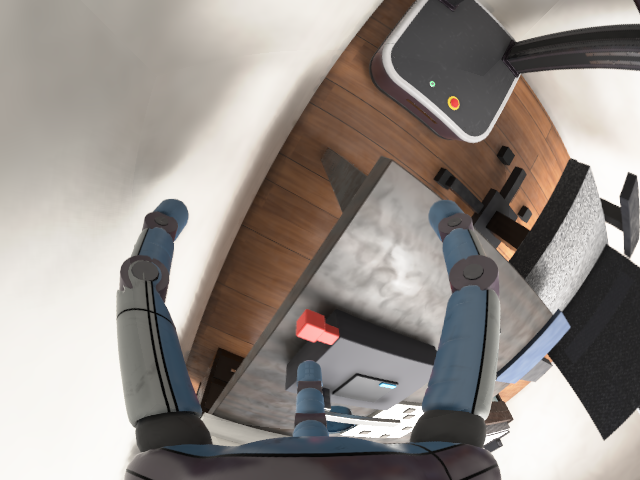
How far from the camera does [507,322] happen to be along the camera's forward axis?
0.34m

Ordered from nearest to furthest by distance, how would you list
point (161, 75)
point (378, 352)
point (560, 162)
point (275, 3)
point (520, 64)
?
point (161, 75) → point (275, 3) → point (378, 352) → point (520, 64) → point (560, 162)

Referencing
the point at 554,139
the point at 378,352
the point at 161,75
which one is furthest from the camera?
the point at 554,139

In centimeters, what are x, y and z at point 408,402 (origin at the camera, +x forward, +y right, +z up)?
(42.7, 19.6, -36.0)

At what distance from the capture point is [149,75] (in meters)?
0.06

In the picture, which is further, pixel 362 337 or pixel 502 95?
pixel 502 95

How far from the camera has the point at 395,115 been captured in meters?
0.87

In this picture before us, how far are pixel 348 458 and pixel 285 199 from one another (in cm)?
101.6

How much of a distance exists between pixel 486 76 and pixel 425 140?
0.40 meters

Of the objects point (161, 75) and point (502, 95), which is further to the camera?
point (502, 95)

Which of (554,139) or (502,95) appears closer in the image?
(502,95)

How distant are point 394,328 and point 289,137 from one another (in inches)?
32.27

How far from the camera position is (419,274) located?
279 millimetres

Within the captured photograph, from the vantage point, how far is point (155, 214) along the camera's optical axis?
0.294 feet

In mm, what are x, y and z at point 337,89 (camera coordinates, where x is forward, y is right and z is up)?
(821, 69, 590)

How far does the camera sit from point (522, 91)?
0.78 meters

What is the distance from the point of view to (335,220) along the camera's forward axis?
41.60 inches

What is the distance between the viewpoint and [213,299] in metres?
1.22

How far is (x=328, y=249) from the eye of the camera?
0.27 meters

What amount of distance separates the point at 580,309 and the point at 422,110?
1.00 metres

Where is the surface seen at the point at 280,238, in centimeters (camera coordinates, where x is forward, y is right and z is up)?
(108.2, -17.8, 0.7)

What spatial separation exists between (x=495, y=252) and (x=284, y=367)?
359 mm

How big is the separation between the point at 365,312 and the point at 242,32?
0.31 meters
